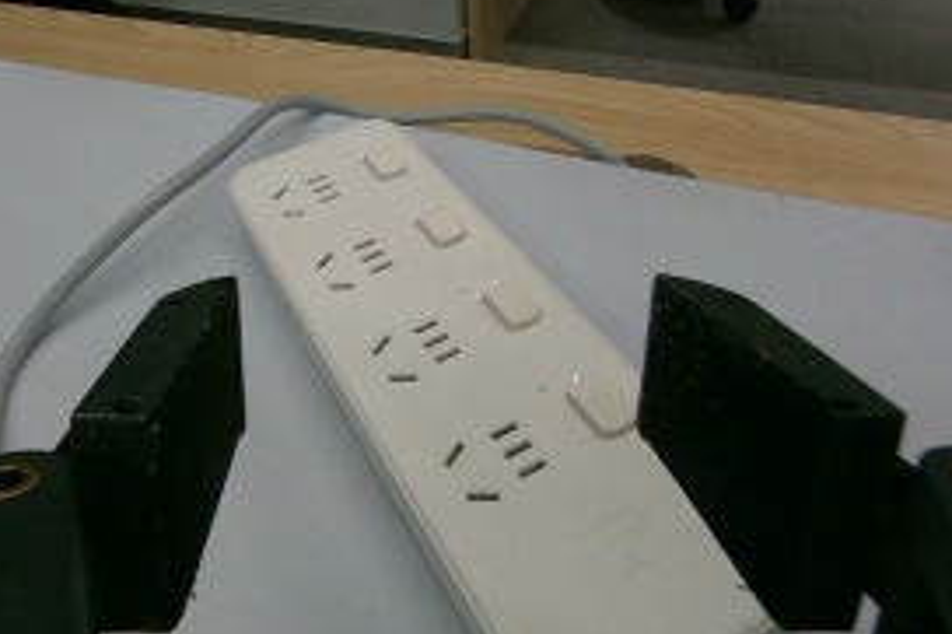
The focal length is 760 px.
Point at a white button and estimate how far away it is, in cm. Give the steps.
Location: (603, 404)
Opposite edges: (574, 377), (626, 429)
Apparent size = √((626 − 574)² + (429 − 377)²) = 74 px
Real size ≈ 1.8 cm
Distance = focal length × real size / apparent size = 760 × 1.8 / 74 = 18.5 cm
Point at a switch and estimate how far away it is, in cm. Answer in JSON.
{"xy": [435, 218], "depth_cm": 25.2}
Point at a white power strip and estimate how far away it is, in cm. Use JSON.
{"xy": [484, 383], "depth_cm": 20.3}
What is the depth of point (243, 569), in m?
0.21
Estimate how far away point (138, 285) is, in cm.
29.4
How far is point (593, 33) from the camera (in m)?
1.65
